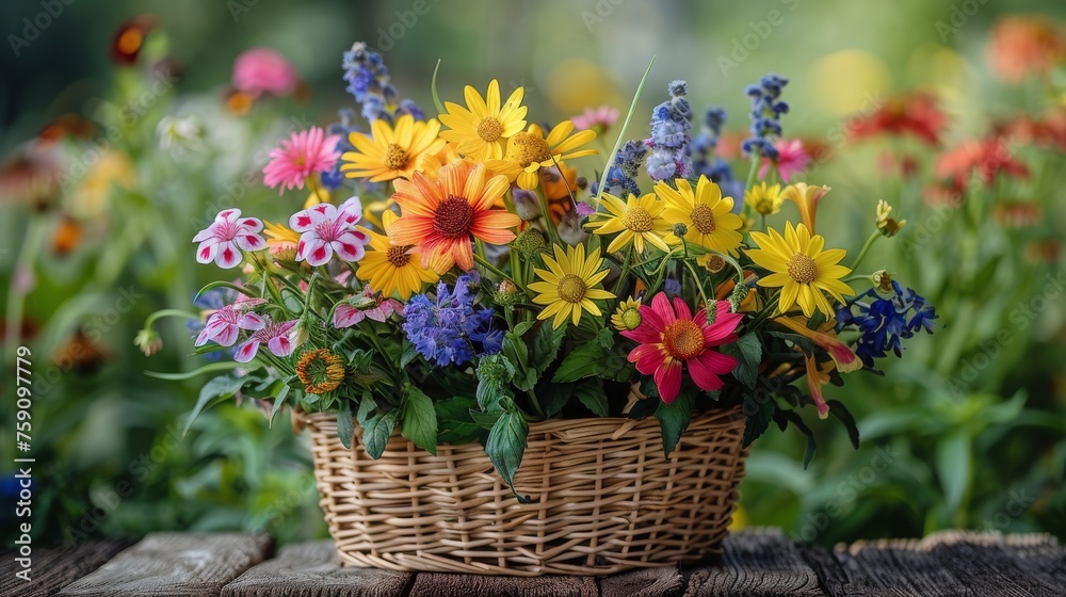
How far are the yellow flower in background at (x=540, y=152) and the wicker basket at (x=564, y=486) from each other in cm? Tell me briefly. Approximately 23.2 centimeters.
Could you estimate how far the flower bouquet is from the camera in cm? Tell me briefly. Roughly 101.2 centimeters from the viewpoint.
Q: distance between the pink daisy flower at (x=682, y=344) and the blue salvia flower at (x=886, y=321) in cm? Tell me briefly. Around 16.1 centimeters, point to point.
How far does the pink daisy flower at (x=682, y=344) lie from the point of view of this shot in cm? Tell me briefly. Roughly 94.5 centimeters.
